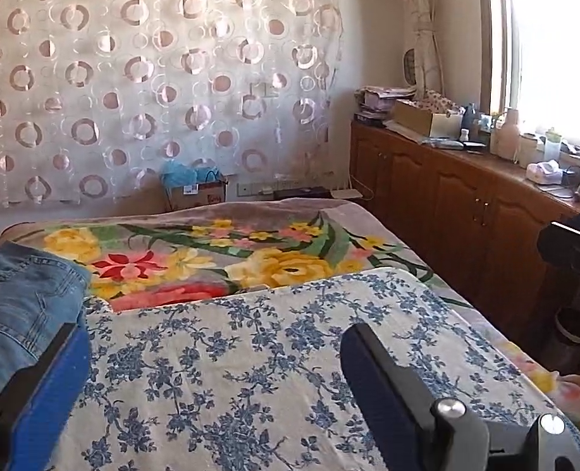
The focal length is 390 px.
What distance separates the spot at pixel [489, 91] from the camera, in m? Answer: 1.78 m.
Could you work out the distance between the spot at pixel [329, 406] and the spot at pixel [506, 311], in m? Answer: 1.36 m.
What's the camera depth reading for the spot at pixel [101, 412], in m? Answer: 0.34 m.
